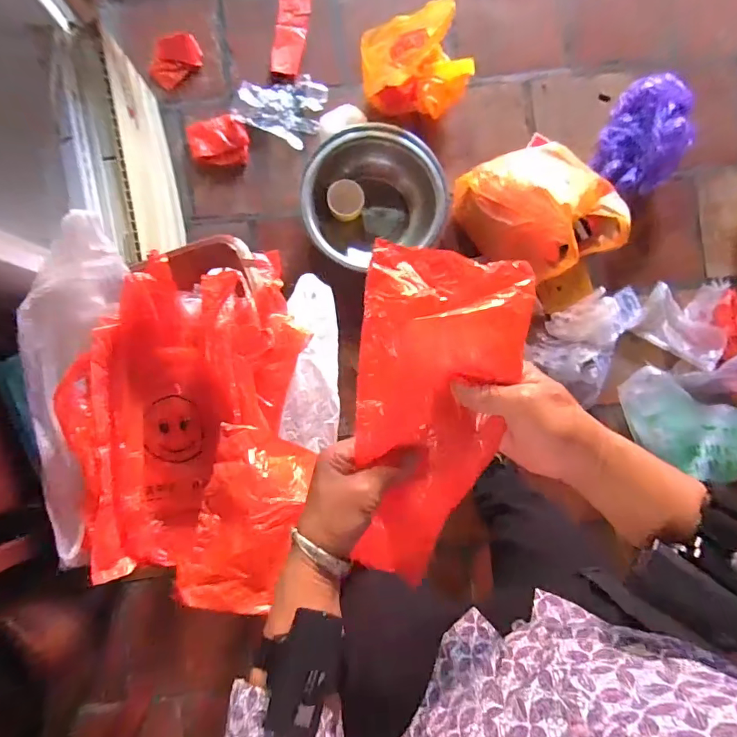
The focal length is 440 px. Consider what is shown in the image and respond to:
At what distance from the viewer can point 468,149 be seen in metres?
1.226

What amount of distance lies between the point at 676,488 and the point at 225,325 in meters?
0.568

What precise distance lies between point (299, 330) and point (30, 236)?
25.79 inches

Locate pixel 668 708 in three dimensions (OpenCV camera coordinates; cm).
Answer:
(13.9, 15.8, 20.7)

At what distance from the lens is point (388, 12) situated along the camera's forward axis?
1.258 m

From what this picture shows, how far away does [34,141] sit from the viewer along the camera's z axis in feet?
2.925

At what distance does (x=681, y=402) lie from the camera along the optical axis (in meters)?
1.069

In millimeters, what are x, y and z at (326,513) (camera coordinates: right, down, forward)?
(-32, 111, 342)

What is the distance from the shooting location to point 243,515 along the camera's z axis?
0.596m

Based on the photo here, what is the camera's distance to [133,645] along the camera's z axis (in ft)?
3.528

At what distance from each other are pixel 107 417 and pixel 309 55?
1.125 metres

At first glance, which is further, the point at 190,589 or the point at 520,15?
the point at 520,15

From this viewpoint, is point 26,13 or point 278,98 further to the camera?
point 278,98

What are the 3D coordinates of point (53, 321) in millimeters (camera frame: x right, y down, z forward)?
(-467, -70, 660)

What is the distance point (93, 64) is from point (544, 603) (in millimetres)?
1193

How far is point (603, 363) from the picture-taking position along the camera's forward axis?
1139mm

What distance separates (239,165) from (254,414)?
2.623 feet

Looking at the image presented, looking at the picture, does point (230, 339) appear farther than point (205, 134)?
No

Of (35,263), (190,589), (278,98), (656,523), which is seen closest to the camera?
(656,523)

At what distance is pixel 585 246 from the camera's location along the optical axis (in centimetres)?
116.8

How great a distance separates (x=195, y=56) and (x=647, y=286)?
4.382ft

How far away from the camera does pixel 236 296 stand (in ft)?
2.311

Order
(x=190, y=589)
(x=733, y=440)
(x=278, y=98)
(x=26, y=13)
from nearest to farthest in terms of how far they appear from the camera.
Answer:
(x=190, y=589) < (x=26, y=13) < (x=733, y=440) < (x=278, y=98)
